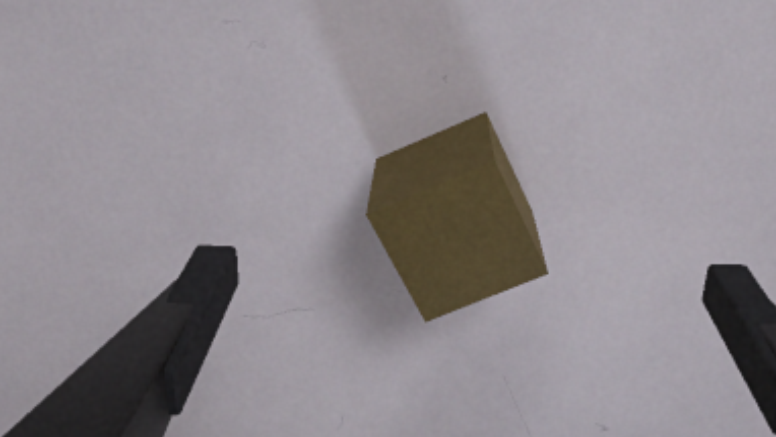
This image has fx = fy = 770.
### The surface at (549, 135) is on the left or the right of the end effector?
right

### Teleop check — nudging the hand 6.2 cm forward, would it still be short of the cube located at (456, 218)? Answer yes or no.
No

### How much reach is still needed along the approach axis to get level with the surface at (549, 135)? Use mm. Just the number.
59

